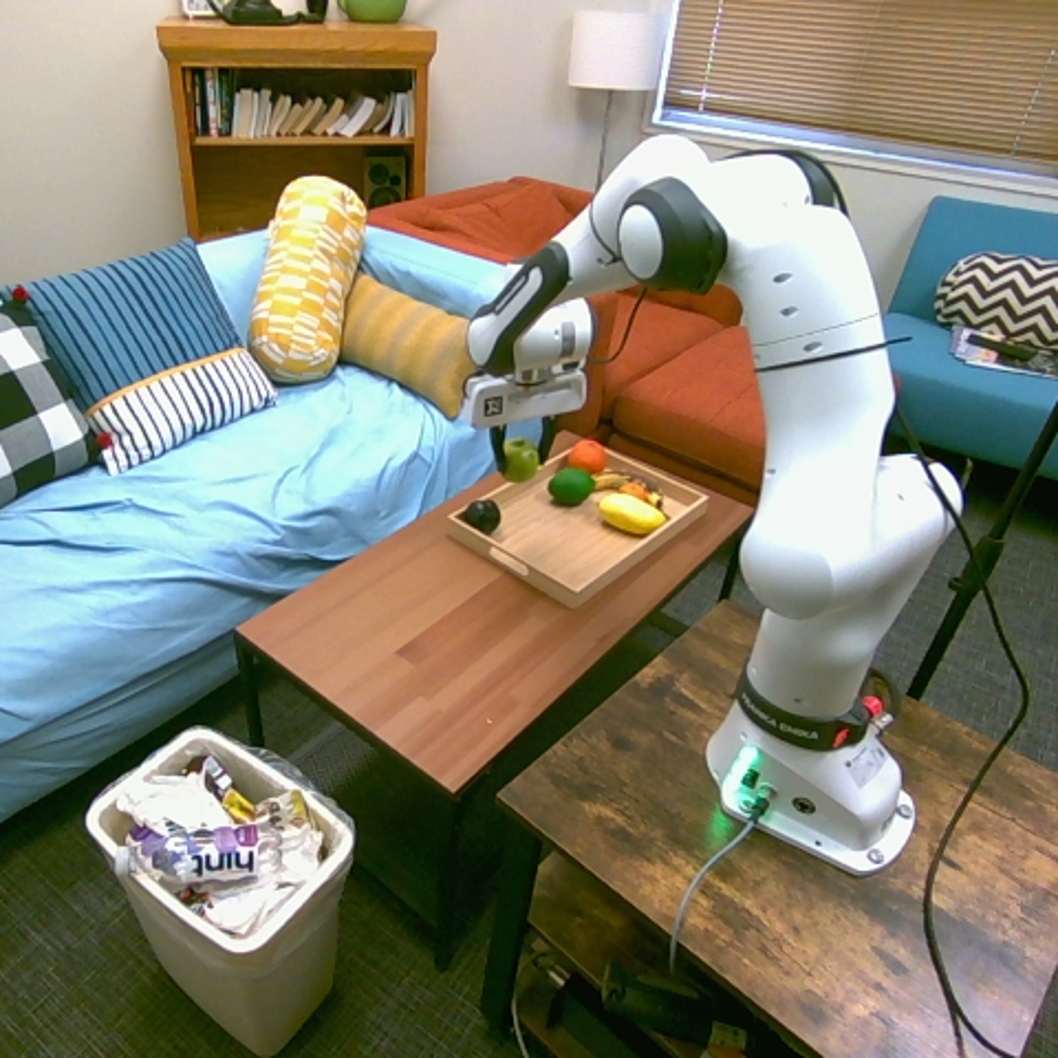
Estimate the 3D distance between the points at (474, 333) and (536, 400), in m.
0.23
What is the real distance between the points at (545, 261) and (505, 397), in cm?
34.0
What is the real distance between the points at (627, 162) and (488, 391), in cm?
46.3
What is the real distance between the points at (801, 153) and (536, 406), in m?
0.59
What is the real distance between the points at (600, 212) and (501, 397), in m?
0.42
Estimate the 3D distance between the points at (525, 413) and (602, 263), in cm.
40.1
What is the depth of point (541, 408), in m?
1.38
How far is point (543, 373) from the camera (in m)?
1.32
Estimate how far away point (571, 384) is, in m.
1.38
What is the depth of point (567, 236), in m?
1.02
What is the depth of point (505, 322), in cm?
112.7
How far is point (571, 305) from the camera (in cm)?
119.5
